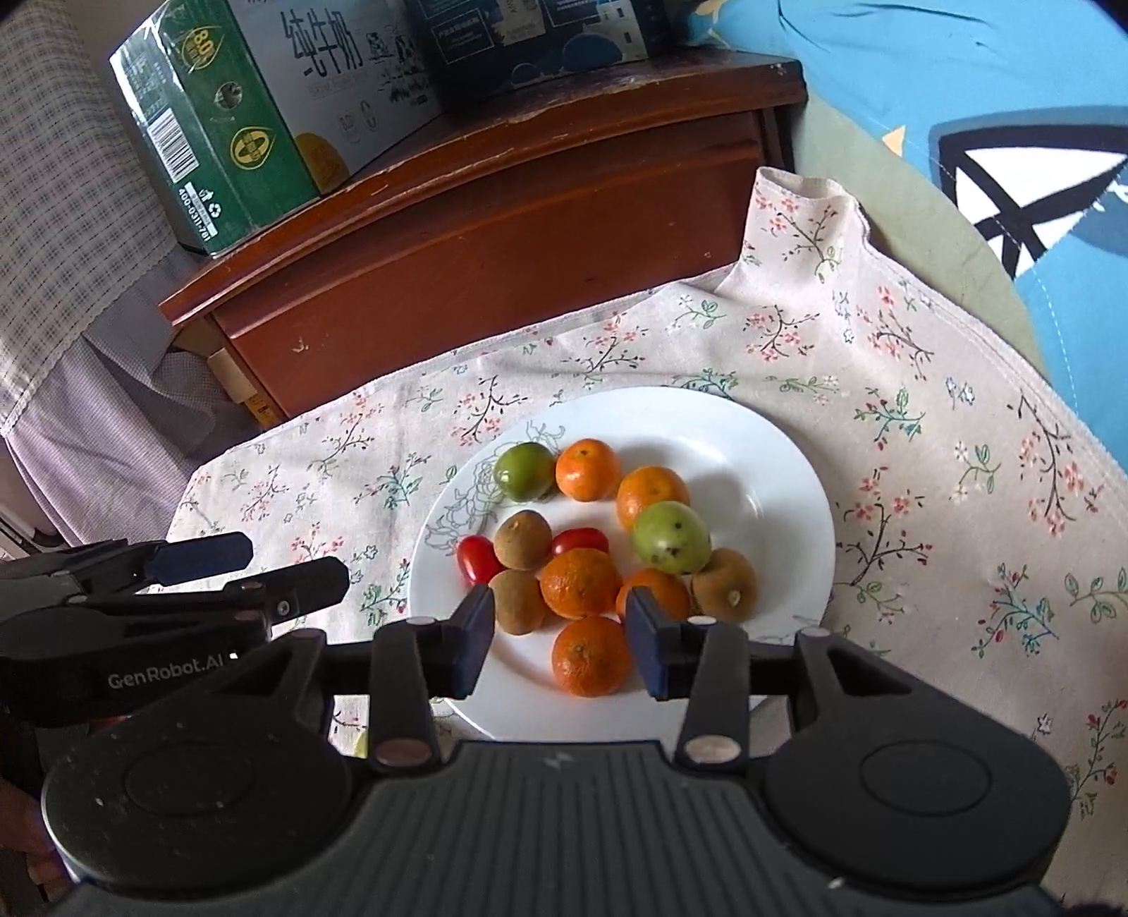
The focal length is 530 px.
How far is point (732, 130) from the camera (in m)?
0.273
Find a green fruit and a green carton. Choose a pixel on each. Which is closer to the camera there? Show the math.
Green fruit: at (671, 539), depth ≈ 19.2 cm
Green carton: at (201, 106), depth ≈ 21.6 cm
Compare the depths: 19.2 < 21.6
Closer: green fruit
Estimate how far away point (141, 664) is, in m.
0.095
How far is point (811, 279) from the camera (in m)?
0.300
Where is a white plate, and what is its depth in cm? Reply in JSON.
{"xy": [758, 494], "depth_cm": 23.7}
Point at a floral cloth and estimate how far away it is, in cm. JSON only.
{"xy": [977, 504], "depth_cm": 18.5}
